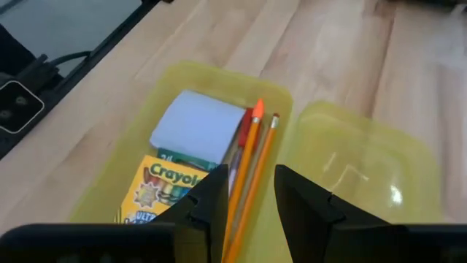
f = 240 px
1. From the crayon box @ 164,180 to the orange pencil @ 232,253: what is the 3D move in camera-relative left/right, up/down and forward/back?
5.7 centimeters to the right / 6.0 centimeters down / 0.4 centimeters back
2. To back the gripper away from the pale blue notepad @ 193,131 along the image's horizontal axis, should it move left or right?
Right
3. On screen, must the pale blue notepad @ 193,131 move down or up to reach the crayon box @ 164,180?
Down
